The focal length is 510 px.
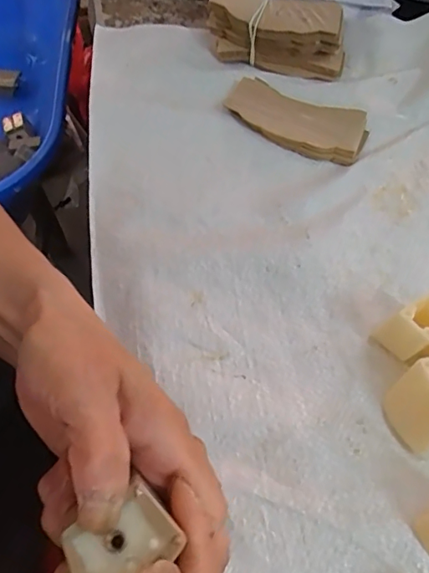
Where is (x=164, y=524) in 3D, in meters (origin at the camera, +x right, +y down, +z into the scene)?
(-0.017, 0.082, 0.176)

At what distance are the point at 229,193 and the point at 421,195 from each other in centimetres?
14.4

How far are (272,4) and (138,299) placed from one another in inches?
11.69

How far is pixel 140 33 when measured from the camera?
0.465 metres

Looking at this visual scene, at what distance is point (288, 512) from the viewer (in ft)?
0.833

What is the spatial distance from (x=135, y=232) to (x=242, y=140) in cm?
12.5

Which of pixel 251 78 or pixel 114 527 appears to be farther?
pixel 251 78

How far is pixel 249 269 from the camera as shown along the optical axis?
330 mm

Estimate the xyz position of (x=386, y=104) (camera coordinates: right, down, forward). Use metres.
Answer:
(0.148, -0.157, 0.429)

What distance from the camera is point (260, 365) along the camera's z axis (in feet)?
0.987

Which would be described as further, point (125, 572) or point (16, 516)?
point (16, 516)

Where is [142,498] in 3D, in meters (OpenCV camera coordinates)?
(-0.025, 0.074, 0.180)

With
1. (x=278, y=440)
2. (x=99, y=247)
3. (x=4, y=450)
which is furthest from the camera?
(x=99, y=247)

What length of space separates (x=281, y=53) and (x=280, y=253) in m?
0.212

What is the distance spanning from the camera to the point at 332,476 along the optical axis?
26.5 centimetres

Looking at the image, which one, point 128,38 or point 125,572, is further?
point 128,38

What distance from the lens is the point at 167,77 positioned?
43.2 cm

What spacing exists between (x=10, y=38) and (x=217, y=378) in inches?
31.14

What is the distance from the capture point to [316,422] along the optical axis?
282 millimetres

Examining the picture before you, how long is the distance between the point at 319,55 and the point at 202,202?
0.629 feet

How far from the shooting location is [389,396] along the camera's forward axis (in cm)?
28.7

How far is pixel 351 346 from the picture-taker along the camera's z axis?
312 millimetres

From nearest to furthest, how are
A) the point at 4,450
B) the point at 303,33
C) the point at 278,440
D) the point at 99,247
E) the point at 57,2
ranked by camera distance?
the point at 278,440, the point at 4,450, the point at 99,247, the point at 303,33, the point at 57,2
